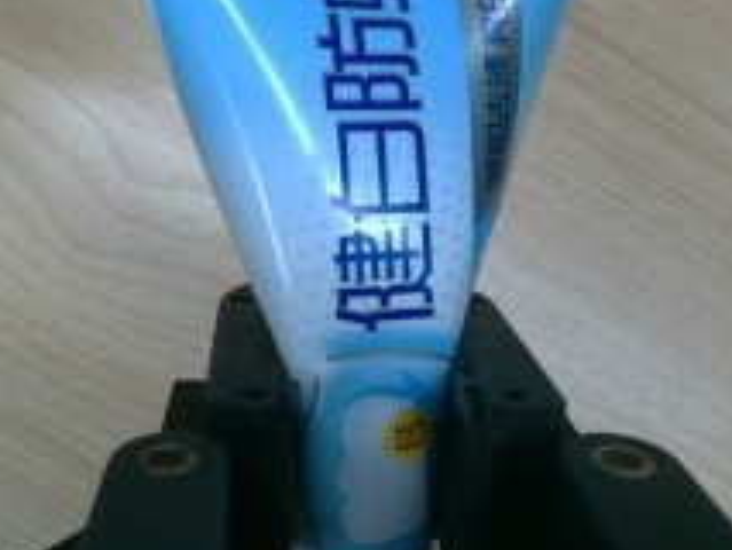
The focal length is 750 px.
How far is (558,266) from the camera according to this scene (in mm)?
212

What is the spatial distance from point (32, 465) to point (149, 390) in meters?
0.038

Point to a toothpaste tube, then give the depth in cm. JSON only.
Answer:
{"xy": [366, 190], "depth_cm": 7.9}

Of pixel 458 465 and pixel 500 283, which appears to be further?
pixel 500 283

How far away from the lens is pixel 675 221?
0.216m

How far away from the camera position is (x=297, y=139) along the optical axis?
0.078 meters

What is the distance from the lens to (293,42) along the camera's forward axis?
0.252ft

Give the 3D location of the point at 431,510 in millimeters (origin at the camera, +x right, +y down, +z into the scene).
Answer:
(8, 29, 91)

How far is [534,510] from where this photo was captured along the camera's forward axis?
80mm

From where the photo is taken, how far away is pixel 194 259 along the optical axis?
20.5 cm

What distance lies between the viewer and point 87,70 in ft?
0.689

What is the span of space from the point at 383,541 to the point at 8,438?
145mm

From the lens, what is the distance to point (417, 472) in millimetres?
88

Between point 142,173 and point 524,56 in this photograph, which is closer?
point 524,56

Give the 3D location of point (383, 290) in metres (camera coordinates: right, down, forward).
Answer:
(0.002, 0.002, 0.082)

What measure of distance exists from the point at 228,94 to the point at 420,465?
47mm

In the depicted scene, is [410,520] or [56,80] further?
[56,80]
